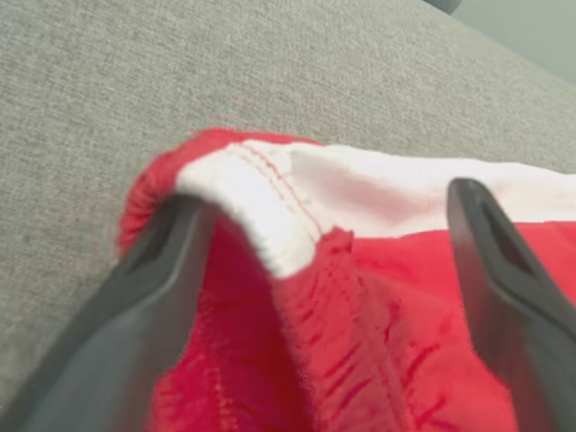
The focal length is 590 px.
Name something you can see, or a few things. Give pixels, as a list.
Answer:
- gathered waistband [323, 280]

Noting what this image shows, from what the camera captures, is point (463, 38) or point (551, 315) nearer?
point (551, 315)

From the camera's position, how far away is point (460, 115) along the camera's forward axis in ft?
0.911

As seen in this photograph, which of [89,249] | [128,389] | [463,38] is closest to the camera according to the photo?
[128,389]

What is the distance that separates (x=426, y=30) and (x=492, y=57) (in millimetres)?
57

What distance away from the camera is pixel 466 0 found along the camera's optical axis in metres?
0.688

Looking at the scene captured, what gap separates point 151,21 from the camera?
0.669ft

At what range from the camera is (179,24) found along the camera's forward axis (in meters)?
0.210

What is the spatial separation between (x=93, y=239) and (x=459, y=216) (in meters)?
0.099

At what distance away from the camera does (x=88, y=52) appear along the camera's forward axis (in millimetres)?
184

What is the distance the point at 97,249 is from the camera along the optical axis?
0.511ft

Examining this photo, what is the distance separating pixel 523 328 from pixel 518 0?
715 mm

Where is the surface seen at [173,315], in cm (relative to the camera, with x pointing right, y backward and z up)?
(-1.6, -8.5, -1.4)

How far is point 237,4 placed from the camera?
23.4cm

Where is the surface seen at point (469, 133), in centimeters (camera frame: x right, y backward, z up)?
(8.6, -27.2, 3.9)

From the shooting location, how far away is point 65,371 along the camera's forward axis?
0.069 m

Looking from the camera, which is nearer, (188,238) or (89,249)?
(188,238)

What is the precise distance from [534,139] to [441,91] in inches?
2.48
